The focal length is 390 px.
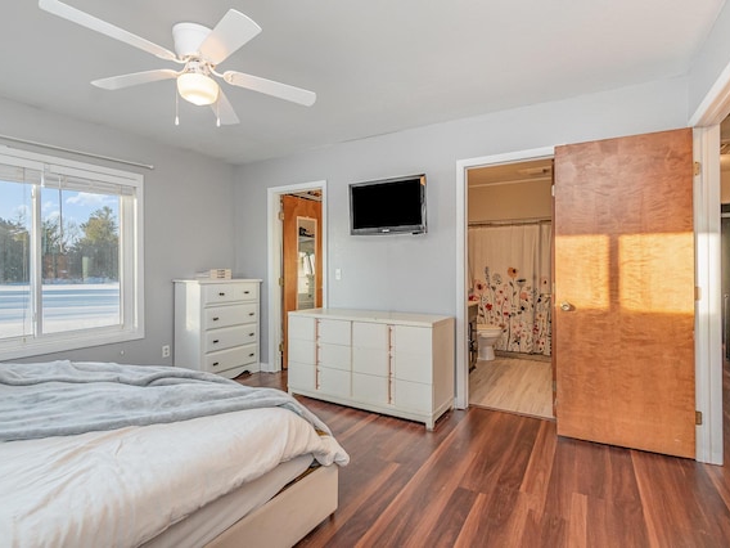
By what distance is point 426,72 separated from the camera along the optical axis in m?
2.53

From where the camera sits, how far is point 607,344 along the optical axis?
256 centimetres

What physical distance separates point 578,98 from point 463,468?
2711mm

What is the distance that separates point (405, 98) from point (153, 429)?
2.61m

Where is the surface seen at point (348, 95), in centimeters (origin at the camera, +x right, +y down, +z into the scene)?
(-11, -131, 288)

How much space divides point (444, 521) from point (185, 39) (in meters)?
2.63

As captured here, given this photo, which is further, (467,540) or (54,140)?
(54,140)

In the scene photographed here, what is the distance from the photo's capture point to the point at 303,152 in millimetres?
4229

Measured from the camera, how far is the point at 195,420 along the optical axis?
158 cm

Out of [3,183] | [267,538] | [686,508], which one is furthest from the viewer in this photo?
[3,183]

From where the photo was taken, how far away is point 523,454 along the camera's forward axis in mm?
2474

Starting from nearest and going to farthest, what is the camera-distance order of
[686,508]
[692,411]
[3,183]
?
[686,508], [692,411], [3,183]

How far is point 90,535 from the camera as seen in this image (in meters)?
1.00

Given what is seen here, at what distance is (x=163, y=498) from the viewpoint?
3.85 feet

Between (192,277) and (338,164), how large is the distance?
1995mm

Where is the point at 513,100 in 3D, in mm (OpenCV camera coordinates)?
(1130, -1313, 2933)

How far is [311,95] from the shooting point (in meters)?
1.99

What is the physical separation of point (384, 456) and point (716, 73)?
2.83m

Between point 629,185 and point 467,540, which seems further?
point 629,185

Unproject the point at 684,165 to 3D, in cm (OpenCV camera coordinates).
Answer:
(197, -67, 234)

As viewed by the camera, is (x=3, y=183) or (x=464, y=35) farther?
(x=3, y=183)

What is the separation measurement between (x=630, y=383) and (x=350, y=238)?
2.59 metres

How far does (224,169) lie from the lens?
184 inches
